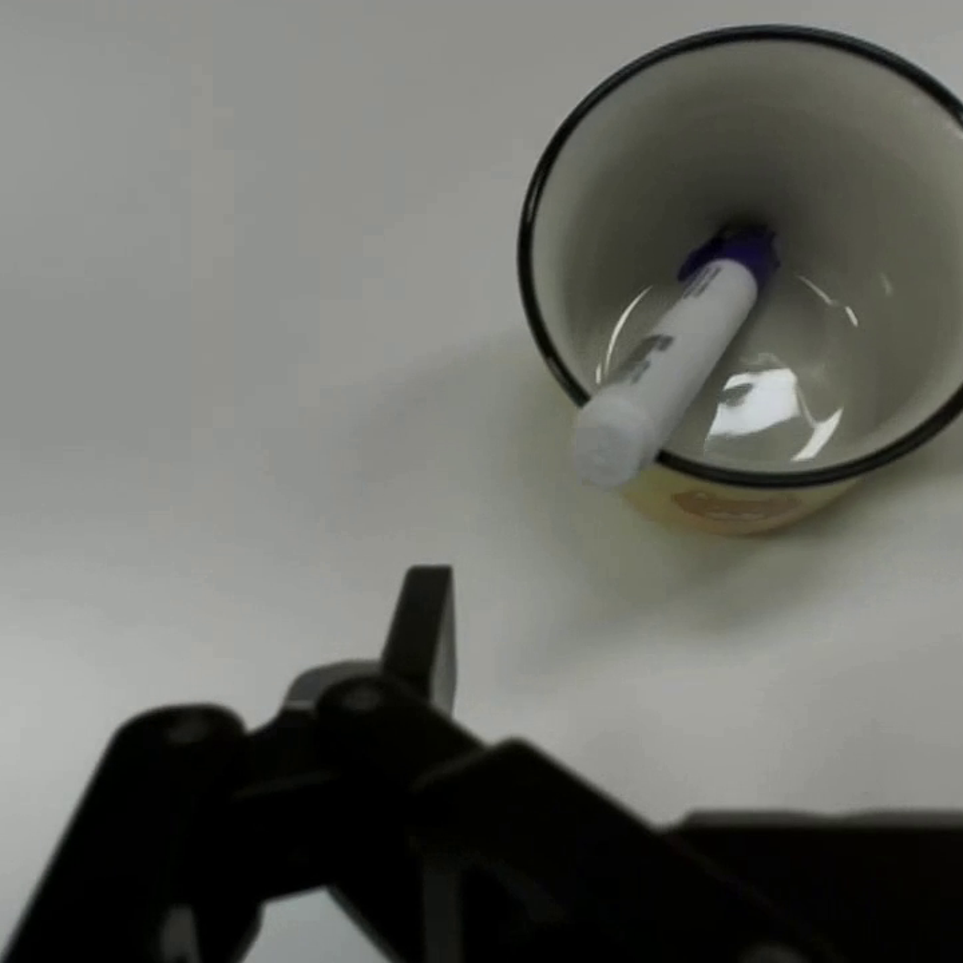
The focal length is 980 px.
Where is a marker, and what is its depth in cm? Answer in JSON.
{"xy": [674, 355], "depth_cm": 18.4}
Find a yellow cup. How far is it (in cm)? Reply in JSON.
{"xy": [895, 226], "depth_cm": 22.2}
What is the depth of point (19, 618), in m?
0.280
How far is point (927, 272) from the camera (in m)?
0.214
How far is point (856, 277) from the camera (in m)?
0.248
